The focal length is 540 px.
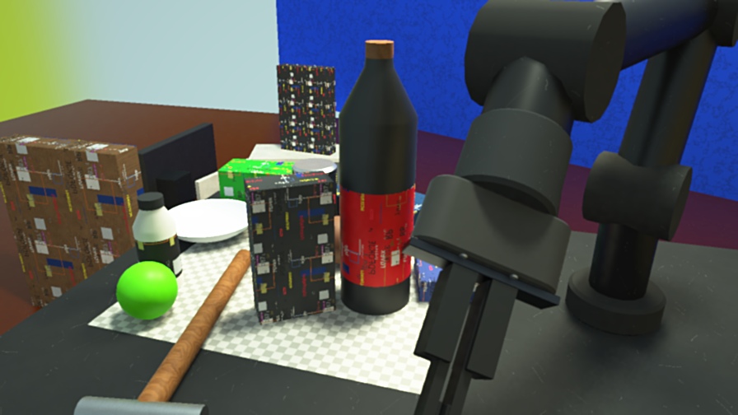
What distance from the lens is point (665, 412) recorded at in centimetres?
50.3

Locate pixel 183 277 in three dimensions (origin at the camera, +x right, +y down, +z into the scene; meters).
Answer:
(-0.245, 0.092, 0.711)

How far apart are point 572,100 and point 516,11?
0.252 ft

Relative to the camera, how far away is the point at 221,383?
0.534m

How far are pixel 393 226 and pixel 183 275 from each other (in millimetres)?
313

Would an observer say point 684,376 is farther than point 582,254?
No

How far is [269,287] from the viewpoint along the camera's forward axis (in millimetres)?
610

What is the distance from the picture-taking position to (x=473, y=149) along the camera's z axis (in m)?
0.353

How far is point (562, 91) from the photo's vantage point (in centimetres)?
36.0

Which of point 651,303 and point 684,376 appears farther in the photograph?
point 651,303

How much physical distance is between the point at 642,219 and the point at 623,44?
0.783 ft

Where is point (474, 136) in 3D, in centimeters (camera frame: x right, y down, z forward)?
(7.1, -4.7, 35.9)

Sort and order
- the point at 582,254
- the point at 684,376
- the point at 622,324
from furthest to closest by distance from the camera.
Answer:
1. the point at 582,254
2. the point at 622,324
3. the point at 684,376

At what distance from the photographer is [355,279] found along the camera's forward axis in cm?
63.4

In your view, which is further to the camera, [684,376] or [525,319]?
[525,319]

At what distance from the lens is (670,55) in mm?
578

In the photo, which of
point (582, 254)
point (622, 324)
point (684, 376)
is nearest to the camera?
point (684, 376)

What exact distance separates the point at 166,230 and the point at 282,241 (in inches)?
6.58

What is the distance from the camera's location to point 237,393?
522 mm

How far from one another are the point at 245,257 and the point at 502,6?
478 millimetres

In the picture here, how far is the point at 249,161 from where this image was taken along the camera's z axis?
94.9cm

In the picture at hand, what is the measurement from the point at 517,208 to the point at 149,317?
45.7cm

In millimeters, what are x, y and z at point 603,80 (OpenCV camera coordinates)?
(166, -90, 381)
